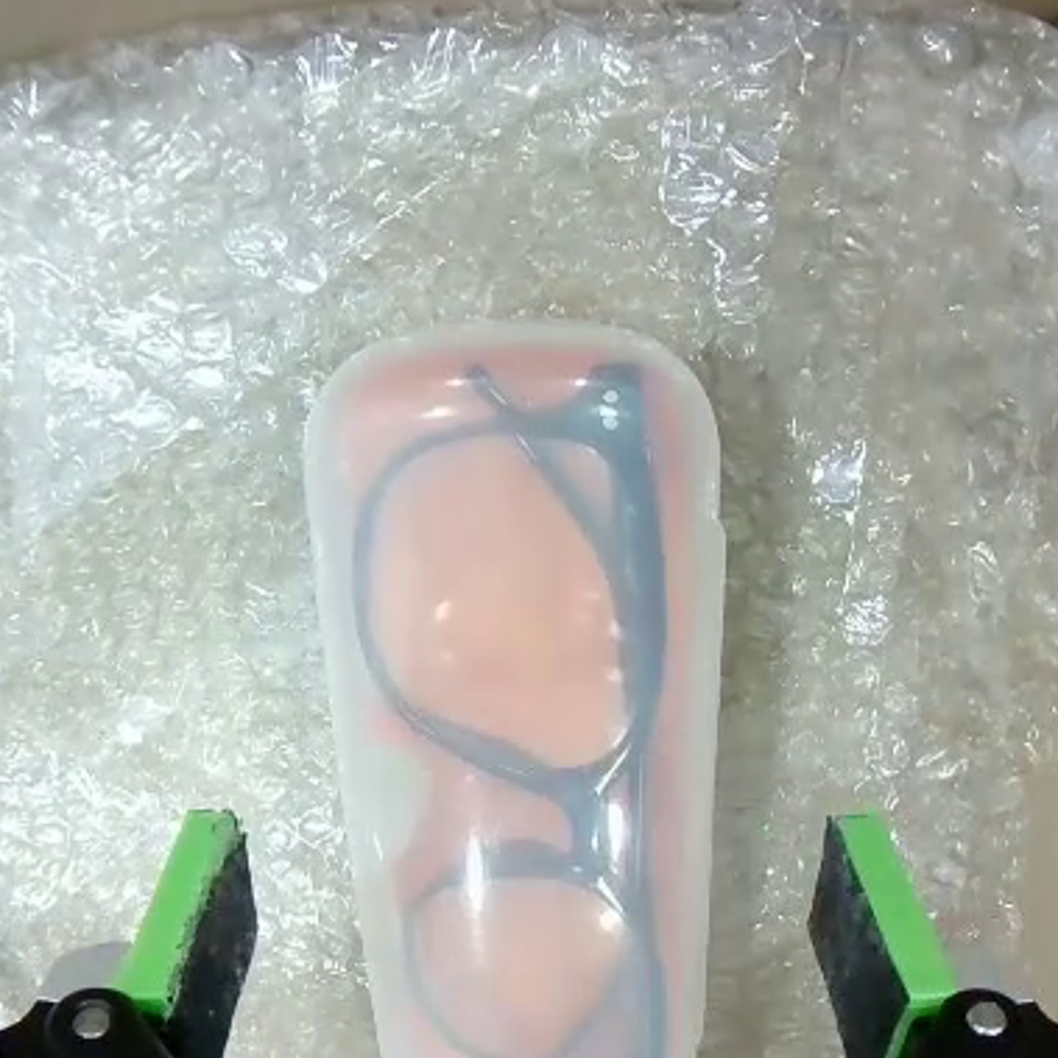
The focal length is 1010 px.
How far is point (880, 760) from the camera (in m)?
0.174
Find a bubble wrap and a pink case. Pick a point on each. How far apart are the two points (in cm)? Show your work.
Bubble wrap: at (85, 397), depth ≈ 16.8 cm
Pink case: at (515, 788), depth ≈ 16.8 cm
Gap across the image ≈ 10.5 cm
Depth gap = 16.8 - 16.8 = 0.0 cm
Distance = √(gap across the image² + depth gap²) = √(10.5² + 0.0²) = 10.5 cm
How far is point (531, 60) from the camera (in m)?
0.145
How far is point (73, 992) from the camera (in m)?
0.094
